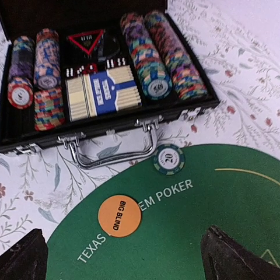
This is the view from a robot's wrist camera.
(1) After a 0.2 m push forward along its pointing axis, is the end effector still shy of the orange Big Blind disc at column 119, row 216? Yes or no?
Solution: no
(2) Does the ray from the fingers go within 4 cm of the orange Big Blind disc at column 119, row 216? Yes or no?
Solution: no
